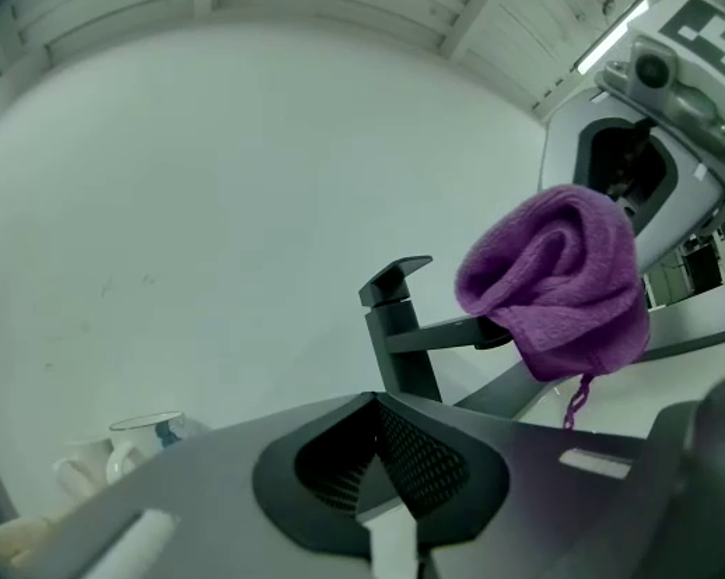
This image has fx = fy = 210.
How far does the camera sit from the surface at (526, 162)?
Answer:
~64 cm.
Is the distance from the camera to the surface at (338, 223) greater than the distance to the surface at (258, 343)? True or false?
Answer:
True.
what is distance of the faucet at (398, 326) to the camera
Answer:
~20 cm.
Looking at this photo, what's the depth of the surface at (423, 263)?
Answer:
~18 cm.
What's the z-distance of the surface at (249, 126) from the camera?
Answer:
~31 cm.
